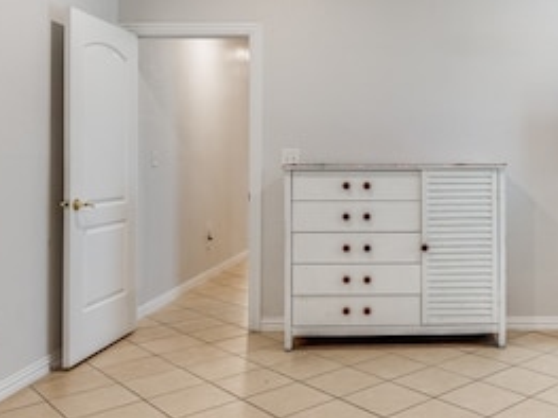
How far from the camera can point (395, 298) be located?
11.8 ft

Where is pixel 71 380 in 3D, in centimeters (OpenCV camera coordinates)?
(-103, 88, 351)

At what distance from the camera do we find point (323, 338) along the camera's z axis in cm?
394

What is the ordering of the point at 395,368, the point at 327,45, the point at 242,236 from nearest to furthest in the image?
the point at 395,368 < the point at 327,45 < the point at 242,236

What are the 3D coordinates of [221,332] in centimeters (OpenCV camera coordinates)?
(-33, 81, 424)

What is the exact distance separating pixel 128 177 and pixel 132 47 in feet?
2.75

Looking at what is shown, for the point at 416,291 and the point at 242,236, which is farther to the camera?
the point at 242,236

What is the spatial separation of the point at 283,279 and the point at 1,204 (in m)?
1.67

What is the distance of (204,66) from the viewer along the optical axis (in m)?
5.62

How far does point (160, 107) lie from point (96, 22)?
50.5 inches

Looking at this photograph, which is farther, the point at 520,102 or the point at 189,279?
the point at 189,279

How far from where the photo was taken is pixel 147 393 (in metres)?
3.25

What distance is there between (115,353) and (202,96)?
2.57m

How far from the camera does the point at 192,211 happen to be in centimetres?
553

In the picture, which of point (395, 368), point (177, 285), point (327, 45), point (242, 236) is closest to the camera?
point (395, 368)

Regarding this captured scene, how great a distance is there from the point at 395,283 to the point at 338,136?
1068 mm

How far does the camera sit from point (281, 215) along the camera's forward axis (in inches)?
161

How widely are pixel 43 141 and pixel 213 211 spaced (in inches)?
102

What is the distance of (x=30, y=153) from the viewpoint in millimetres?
3462

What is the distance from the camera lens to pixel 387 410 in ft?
9.12

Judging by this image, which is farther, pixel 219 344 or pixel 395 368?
pixel 219 344

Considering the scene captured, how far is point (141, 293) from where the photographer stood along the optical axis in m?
4.68

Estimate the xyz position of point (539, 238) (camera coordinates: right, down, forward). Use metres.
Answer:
(1.76, 0.21, 3.77)
